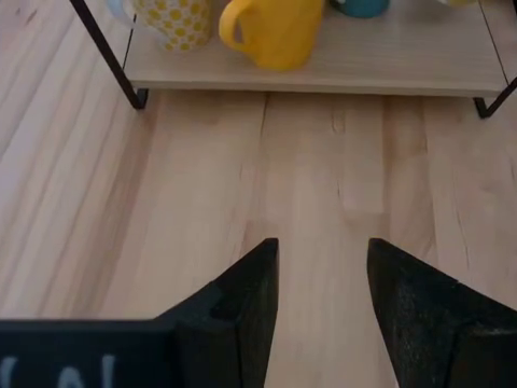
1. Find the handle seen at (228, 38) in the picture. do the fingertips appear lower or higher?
The fingertips are lower in the picture.
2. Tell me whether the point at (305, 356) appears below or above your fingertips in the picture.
In the picture, the point at (305, 356) is below the fingertips.
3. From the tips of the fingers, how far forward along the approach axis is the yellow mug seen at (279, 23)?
Approx. 9.4 inches.
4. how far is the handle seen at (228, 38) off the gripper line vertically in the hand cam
I'd say 3.2 inches up.
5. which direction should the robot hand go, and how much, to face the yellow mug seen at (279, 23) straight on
The move is 1.1 inches left and 3.7 inches up.
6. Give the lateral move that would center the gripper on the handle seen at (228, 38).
It comes to 2.7 inches left.
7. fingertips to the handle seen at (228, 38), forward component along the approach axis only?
About 8.8 inches along the axis.
